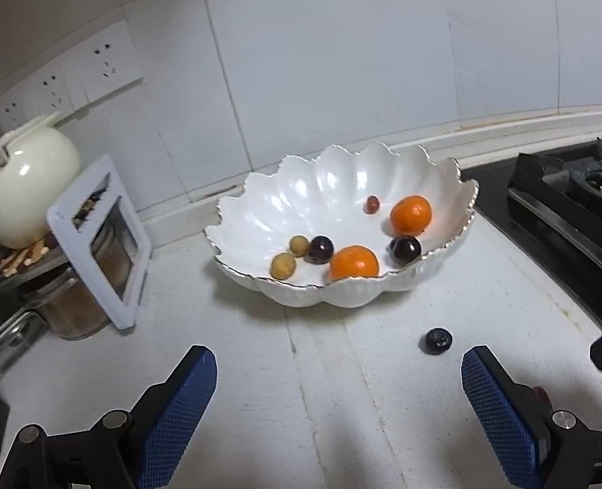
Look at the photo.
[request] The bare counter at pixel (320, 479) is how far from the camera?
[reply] 190 millimetres
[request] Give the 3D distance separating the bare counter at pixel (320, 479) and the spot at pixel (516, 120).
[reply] 624 millimetres
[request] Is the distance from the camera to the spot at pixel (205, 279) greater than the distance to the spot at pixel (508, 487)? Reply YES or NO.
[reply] YES
